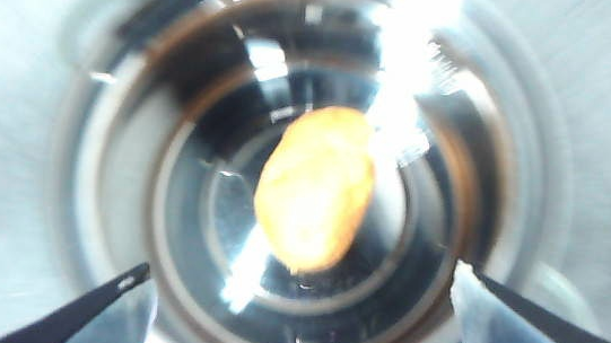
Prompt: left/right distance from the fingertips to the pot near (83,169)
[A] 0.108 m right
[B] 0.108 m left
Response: B

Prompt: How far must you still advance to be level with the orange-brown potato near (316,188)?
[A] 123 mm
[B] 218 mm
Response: A

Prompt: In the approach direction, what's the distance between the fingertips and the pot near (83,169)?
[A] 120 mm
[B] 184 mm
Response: A

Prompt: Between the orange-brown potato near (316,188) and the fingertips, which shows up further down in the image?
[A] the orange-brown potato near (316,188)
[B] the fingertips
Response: B

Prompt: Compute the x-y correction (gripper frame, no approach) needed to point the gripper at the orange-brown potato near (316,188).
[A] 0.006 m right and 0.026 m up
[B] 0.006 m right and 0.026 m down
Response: B

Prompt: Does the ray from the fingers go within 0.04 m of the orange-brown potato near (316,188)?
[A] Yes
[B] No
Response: A

